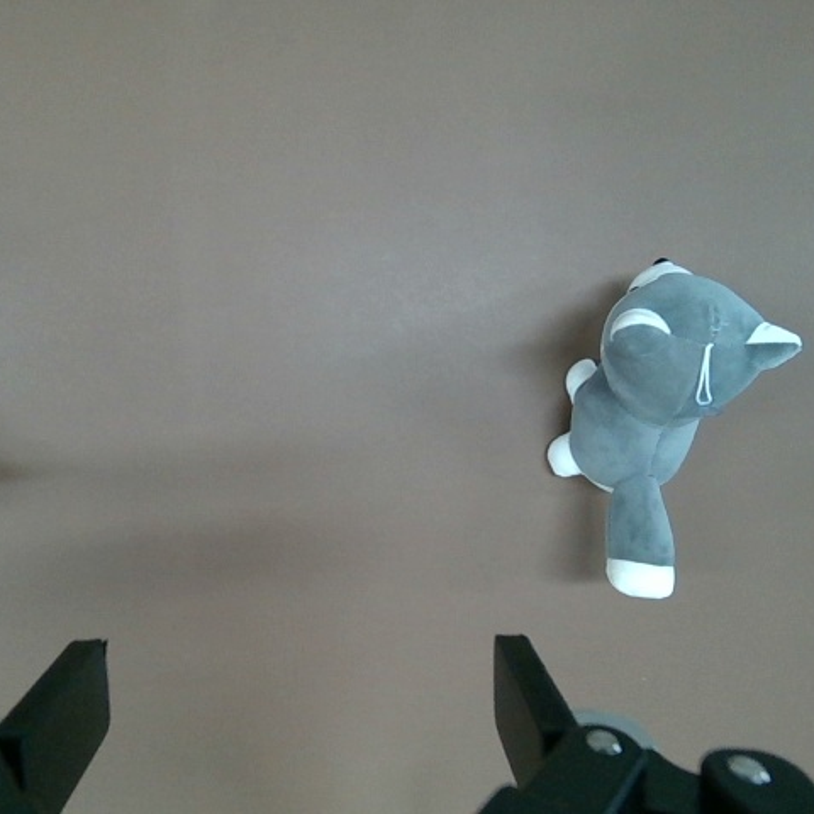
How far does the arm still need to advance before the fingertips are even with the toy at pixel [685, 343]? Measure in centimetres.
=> 31.7cm
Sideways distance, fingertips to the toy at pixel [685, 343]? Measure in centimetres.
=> right: 26.1cm
